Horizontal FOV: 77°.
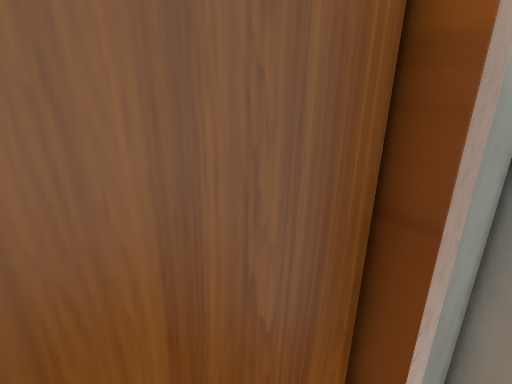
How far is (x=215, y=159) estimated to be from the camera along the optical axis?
20.9 centimetres

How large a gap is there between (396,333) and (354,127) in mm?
264

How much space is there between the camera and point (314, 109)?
0.853 ft

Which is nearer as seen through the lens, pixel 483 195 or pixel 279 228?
pixel 279 228

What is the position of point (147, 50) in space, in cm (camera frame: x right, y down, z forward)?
(-5.6, -7.2, 16.3)

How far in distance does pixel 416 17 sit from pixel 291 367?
381 millimetres

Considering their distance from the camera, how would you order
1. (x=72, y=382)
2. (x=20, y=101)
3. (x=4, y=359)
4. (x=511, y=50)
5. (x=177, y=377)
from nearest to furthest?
1. (x=20, y=101)
2. (x=4, y=359)
3. (x=72, y=382)
4. (x=177, y=377)
5. (x=511, y=50)

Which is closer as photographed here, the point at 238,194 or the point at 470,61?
the point at 238,194

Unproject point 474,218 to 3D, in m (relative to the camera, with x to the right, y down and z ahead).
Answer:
(0.287, 0.035, 0.420)

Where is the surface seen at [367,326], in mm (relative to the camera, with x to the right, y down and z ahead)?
(148, 179, 425)

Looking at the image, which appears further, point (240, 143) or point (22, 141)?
point (240, 143)

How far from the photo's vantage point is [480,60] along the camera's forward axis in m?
0.28

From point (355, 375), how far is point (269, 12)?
475mm

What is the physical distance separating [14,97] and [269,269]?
0.696 ft

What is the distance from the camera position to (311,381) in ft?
1.29

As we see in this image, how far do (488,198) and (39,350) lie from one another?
0.52 meters

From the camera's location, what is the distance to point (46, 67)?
138mm

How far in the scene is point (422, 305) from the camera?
36.0 cm

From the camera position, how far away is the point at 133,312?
200 mm

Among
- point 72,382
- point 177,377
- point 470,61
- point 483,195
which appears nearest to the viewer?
point 72,382

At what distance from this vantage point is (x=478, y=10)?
0.886 ft

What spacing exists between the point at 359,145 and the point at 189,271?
0.21m

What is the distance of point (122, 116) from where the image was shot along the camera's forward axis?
0.539 feet
